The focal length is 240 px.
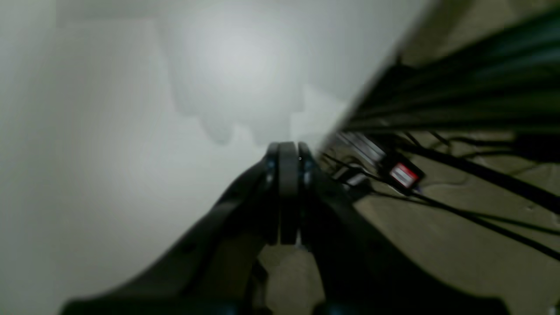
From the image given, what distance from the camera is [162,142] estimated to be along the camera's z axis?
0.497ft

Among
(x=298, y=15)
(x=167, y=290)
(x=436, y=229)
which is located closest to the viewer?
(x=167, y=290)

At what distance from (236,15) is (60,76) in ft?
0.38

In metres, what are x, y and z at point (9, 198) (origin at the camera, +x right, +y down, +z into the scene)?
(-0.185, 0.026, 0.155)

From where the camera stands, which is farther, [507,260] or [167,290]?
[507,260]

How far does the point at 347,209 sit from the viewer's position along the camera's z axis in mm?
74

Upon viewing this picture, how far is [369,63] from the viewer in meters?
0.14

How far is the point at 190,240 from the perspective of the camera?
0.06 m

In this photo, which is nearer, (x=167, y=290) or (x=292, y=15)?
(x=167, y=290)

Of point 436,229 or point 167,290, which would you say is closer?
point 167,290

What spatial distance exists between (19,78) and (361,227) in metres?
0.21

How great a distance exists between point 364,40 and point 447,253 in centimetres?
96.2

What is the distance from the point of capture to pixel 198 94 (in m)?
0.15

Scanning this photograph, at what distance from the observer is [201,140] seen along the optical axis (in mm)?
151

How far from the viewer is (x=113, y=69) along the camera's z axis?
0.14 m

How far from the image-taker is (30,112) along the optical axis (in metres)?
0.15

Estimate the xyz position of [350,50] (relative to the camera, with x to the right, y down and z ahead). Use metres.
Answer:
(0.039, -0.066, 0.143)

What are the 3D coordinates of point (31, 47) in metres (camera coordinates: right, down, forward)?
(-0.156, -0.069, 0.142)

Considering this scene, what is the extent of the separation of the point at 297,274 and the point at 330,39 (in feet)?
2.76

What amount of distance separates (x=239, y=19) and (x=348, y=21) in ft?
0.21

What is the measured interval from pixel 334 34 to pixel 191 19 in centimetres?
8.5

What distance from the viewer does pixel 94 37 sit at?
14.2 centimetres

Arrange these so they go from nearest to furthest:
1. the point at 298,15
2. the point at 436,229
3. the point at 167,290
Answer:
the point at 167,290, the point at 298,15, the point at 436,229
